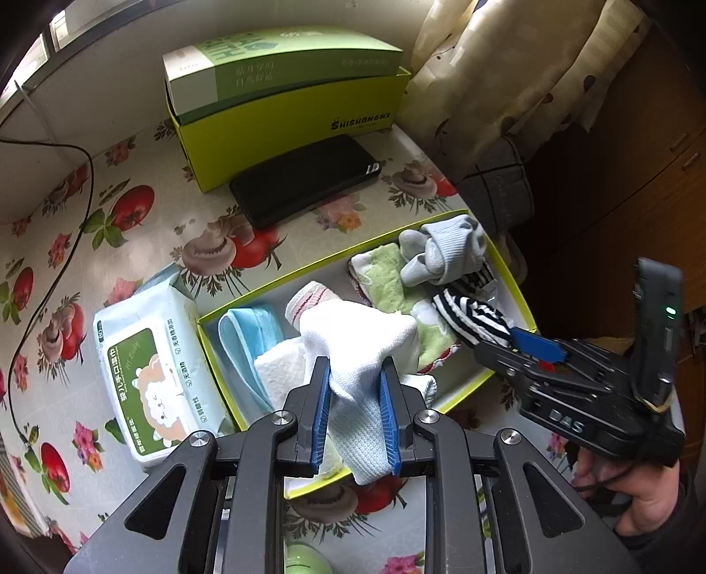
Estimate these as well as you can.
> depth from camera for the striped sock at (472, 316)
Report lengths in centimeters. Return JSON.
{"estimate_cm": 21}
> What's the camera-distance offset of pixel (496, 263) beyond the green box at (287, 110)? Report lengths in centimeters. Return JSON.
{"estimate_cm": 4}
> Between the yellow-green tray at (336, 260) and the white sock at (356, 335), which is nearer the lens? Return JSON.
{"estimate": "white sock"}
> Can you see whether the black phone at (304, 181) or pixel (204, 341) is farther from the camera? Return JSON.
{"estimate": "black phone at (304, 181)"}
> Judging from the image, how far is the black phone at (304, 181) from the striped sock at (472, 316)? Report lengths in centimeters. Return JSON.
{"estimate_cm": 21}
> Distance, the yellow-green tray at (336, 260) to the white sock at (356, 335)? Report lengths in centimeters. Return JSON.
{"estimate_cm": 12}
